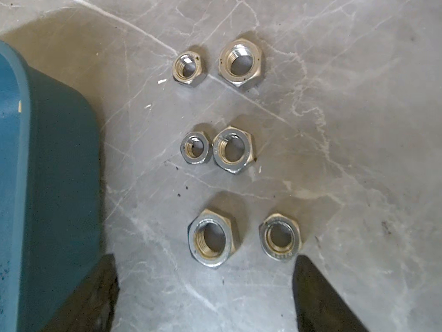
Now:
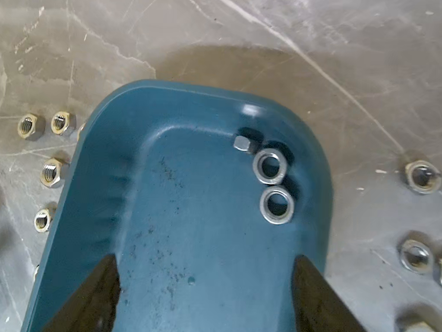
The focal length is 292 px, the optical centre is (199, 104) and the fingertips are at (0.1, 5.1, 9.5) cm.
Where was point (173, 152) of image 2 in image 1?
out of view
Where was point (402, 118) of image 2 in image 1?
[171, 22]
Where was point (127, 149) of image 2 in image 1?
out of view
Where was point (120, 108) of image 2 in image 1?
out of view
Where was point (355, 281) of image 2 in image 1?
[156, 200]
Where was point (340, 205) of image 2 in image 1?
[134, 131]
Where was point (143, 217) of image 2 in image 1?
out of view
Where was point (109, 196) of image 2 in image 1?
out of view
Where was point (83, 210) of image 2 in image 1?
out of view
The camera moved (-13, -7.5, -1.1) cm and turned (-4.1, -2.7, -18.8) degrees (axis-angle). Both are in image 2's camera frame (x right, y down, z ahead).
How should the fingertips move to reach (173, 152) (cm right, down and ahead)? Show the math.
Match in image 1: out of view, so can't triangulate
Estimated depth ~ 24.2 cm
Right of the camera ~ -2.1 cm
Down from the camera ~ 3.7 cm
From the fingertips = (right, down, depth) - fingertips = (-2.1, 3.7, 24.2) - (0.1, 5.1, 9.5) = (-2.2, -1.4, 14.7) cm
If I closed now, would that point be between the fingertips? no
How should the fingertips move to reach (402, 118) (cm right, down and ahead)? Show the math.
Match in image 1: (171, 22)
Lens distortion: small
Corrected for the turn = (171, 22) rotated by (4.1, 2.7, 18.8) degrees = (216, -3)
Parallax in x = 216 - 402 = -186 px
Pixels from centre = 216 - 199 = 17 px
Depth = (focal length * move right - pixels from centre * move ahead) / parallax = (292 * (-13) - 17 * (-1.1)) / (-186) = (-3796 - (-18.7)) / (-186) = -3777.3 / (-186) = 20.3 cm
Right of the camera = (x - centre x) * depth / focal length = (402 - 199) * 20.3 / 292 = 14.1 cm
Down from the camera = (y - centre y) * depth / focal length = (118 - 104) * 20.3 / 292 = 1.0 cm
From the fingertips = (right, down, depth) - fingertips = (14.1, 1.0, 20.3) - (0.1, 5.1, 9.5) = (14.0, -4.1, 10.8) cm
If I closed now, would that point be between the fingertips? no
